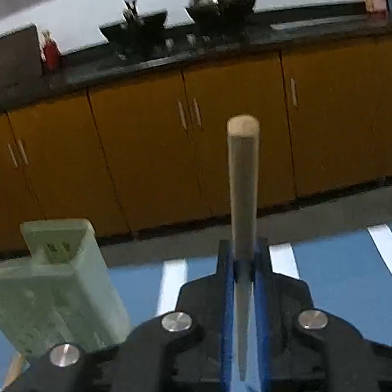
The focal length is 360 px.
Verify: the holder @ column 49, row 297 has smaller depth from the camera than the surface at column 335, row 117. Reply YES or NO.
YES.
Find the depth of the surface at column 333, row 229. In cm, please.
140.7 centimeters.
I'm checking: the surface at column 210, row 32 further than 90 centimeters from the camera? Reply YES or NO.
YES.
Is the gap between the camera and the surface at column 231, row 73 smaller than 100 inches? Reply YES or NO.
YES.
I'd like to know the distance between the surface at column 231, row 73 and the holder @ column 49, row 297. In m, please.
1.186 meters.
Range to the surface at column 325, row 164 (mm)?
1486 millimeters.
